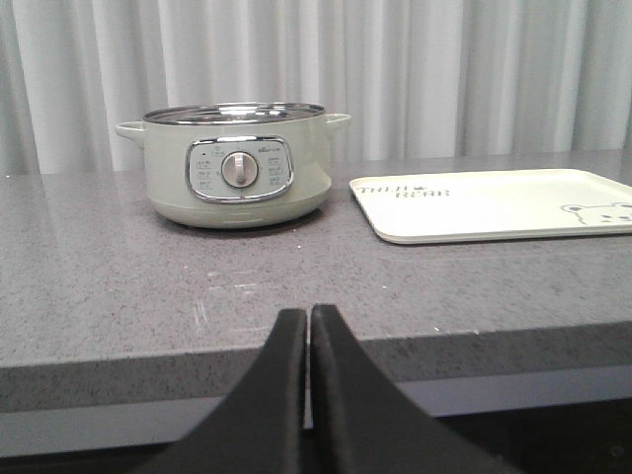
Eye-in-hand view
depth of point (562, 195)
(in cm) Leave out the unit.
67.1
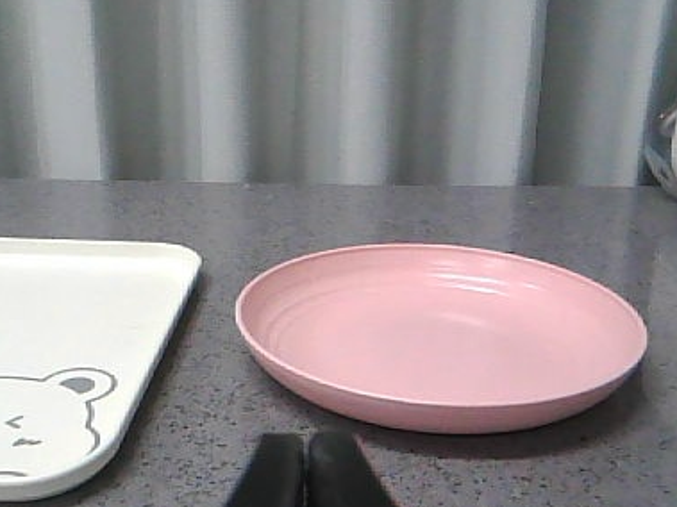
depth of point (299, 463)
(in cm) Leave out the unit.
10.5
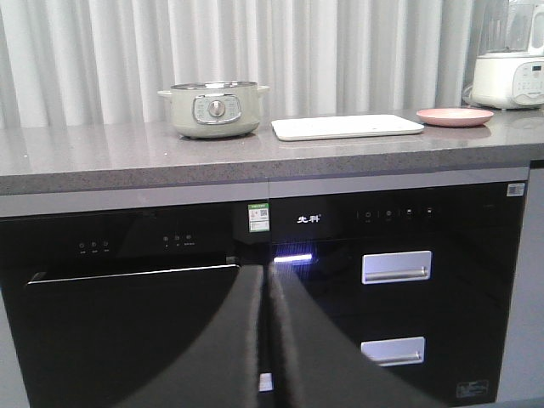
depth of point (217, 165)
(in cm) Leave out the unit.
85.7
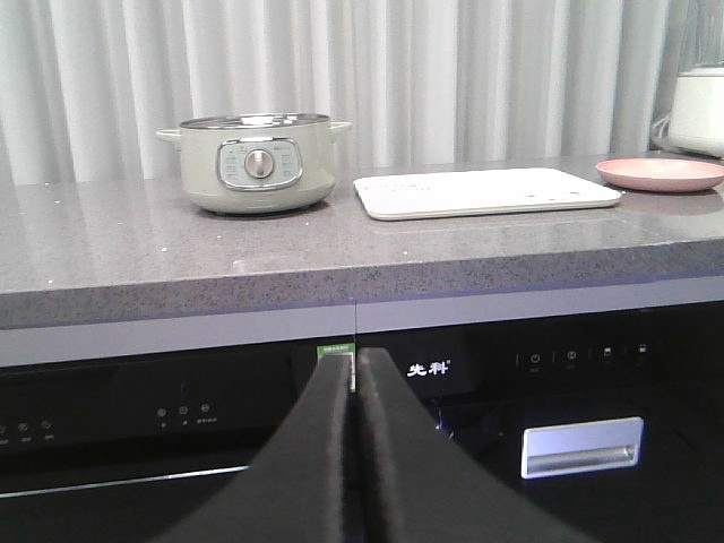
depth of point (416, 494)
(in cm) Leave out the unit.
6.7
